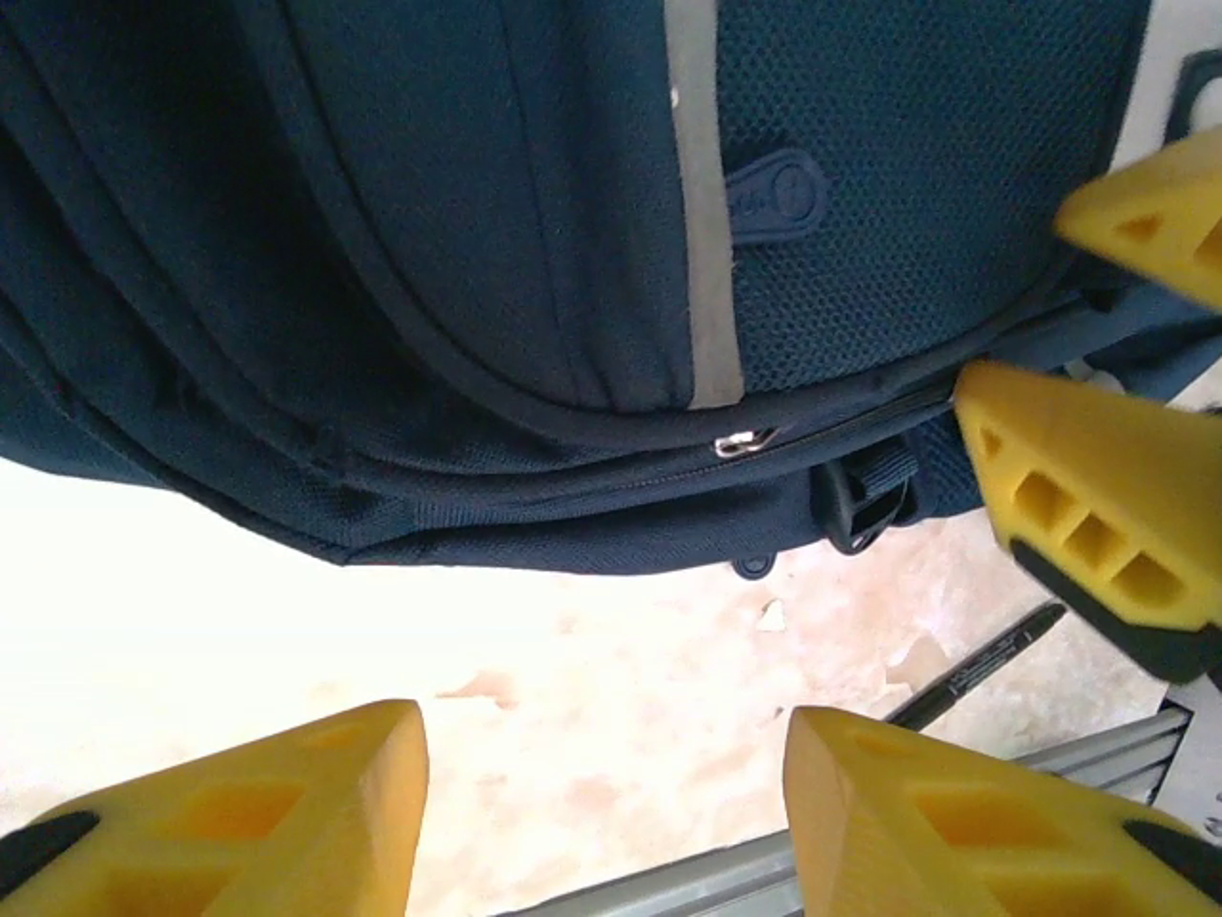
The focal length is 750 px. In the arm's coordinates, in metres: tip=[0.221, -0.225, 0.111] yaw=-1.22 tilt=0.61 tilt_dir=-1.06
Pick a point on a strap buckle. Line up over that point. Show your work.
Strap buckle: at (860, 501)
Spot straight below the gripper: (416, 548)
Error right in the picture ≈ 0.114 m
Error up in the picture ≈ -0.013 m, ignoring height (the point only appears above the landing spot because of the viewpoint)
Picture right, in the arm's axes = (cos(yaw), sin(yaw)) = (cos(-1.22), sin(-1.22)) = (0.344, -0.939)
Picture up, in the arm's axes = (-sin(yaw), cos(yaw)) = (0.939, 0.344)
Move = error right · picture right + error up · picture up = 0.114 · (0.344, -0.939) + (-0.013) · (0.939, 0.344) = (0.027, -0.112) m
Goal = tip + move = (0.221, -0.225) + (0.027, -0.112) = (0.248, -0.337) m
Distance to move = √(0.027² + (-0.112)²) = 0.115 m
Lined up to begin with (within 0.02 m)? 0.115 ≥ 0.02, so no
